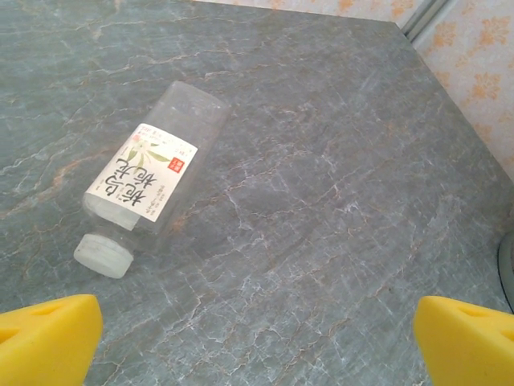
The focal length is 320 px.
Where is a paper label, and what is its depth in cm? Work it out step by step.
Position in the image: (141, 176)
Endpoints: (116, 154), (174, 189)
Size in pixels = sqrt((174 - 116)^2 + (189 - 154)^2) = 68 px
Physical size: about 5.6 cm
Distance from the camera = focal length * physical size / size in pixels = 320 * 5.6 / 68 = 26.4 cm
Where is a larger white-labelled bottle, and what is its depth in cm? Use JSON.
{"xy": [138, 195], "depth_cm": 24.7}
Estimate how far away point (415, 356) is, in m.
0.32
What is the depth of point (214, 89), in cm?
39.7
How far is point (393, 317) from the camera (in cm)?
32.9
